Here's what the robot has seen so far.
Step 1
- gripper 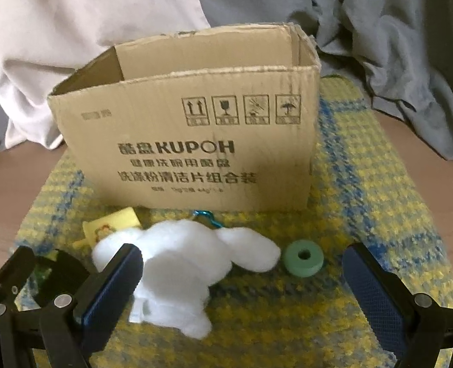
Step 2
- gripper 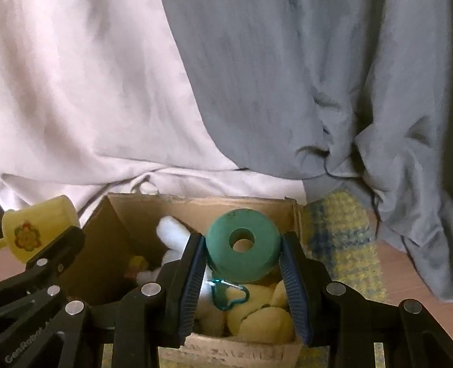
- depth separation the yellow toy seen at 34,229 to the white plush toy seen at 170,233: 13.5 cm
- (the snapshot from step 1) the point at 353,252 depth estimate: 9.8 cm
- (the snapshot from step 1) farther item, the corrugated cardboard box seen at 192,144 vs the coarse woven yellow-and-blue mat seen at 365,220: the coarse woven yellow-and-blue mat
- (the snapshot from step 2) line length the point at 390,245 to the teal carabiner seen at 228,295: 27.5 cm
